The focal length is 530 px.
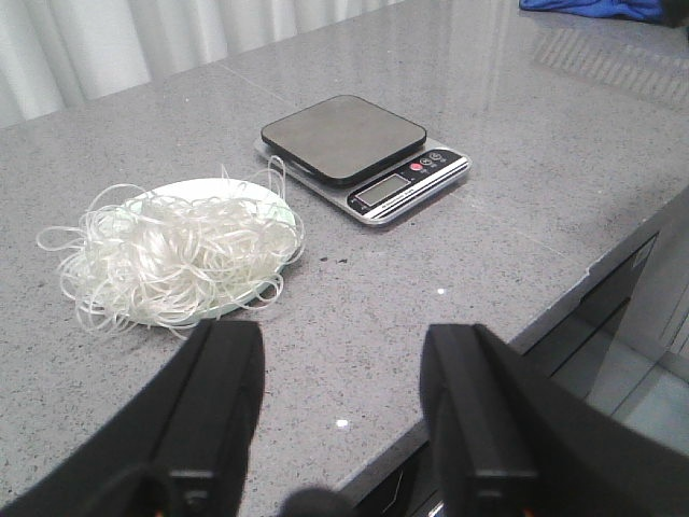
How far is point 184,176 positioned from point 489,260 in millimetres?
333

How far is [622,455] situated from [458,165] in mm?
477

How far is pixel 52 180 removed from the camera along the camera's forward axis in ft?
1.90

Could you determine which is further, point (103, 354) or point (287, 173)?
point (287, 173)

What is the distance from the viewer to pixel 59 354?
393mm

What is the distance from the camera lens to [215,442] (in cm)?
7.8

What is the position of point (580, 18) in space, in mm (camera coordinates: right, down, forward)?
(399, -366, 903)

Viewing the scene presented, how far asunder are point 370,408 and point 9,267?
0.35 meters

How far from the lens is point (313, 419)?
0.34 meters

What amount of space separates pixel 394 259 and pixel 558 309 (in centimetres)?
13.7

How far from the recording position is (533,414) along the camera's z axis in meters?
0.08

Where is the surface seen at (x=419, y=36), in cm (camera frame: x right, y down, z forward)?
(12.1, -32.6, 87.1)

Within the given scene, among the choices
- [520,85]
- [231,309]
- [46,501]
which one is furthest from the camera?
[520,85]

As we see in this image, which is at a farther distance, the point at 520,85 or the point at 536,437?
the point at 520,85

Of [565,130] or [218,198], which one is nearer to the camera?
[218,198]

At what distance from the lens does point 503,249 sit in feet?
1.51

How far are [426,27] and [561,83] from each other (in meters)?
0.28

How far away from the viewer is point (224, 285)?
392 mm

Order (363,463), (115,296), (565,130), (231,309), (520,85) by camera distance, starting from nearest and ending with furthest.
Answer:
1. (363,463)
2. (115,296)
3. (231,309)
4. (565,130)
5. (520,85)

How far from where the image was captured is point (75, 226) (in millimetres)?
514

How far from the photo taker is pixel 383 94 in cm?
71.0

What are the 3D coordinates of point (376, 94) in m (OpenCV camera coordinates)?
(0.042, -0.189, 0.711)
